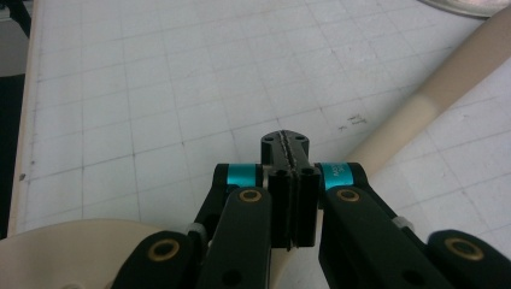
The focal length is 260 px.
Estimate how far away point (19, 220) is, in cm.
11.1
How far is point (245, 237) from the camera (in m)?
0.052
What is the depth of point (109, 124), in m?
0.132
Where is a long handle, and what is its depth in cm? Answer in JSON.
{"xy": [474, 48], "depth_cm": 15.2}
